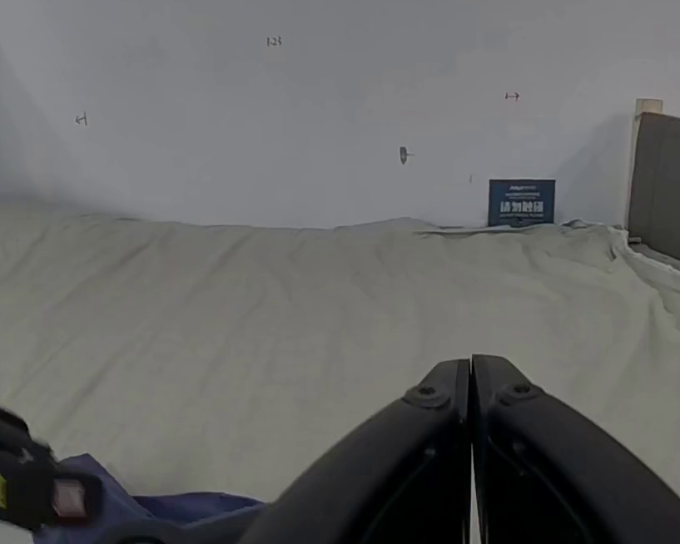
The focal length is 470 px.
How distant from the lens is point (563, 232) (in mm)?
1030

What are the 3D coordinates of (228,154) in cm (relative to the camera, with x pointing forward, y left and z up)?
(124.7, 30.9, 29.9)

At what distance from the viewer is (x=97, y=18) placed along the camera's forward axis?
1.173 meters

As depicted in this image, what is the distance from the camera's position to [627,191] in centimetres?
108.7

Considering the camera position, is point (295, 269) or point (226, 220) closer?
point (295, 269)

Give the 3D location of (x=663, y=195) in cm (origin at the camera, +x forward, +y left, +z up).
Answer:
(80.7, -66.2, 13.6)

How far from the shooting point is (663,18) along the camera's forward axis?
0.886 metres

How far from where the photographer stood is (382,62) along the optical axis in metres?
1.083

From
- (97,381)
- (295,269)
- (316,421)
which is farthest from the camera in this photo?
(295,269)

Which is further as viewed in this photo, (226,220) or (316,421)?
(226,220)

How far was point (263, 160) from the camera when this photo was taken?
4.054 ft

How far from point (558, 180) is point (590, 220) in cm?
15.2

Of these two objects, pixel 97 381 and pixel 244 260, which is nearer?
pixel 97 381

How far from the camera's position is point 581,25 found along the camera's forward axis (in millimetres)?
946

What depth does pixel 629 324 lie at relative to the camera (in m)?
0.612

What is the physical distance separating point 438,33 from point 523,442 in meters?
1.145

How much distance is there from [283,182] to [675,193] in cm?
94.9

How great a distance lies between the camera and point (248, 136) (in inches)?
47.95

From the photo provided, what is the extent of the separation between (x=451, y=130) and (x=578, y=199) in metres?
0.394

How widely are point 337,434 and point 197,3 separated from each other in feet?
3.638

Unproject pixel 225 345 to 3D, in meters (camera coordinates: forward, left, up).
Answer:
(0.697, 0.170, -0.111)

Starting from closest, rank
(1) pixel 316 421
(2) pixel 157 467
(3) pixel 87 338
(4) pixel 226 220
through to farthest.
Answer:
(2) pixel 157 467 < (1) pixel 316 421 < (3) pixel 87 338 < (4) pixel 226 220

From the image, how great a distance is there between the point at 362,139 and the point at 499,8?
1.577ft
